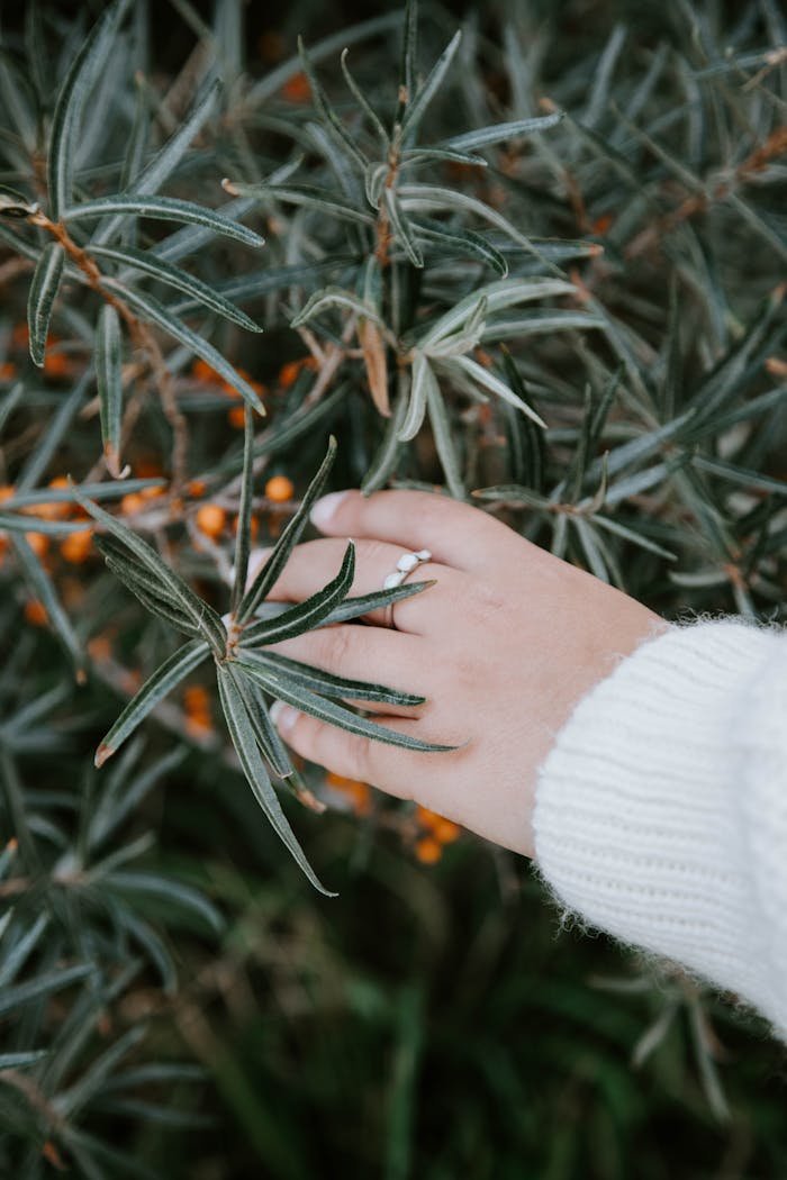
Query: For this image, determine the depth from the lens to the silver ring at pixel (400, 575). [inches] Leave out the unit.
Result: 12.1
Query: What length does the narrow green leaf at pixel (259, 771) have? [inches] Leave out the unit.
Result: 2.4
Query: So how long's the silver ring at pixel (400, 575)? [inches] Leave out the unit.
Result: 0.9
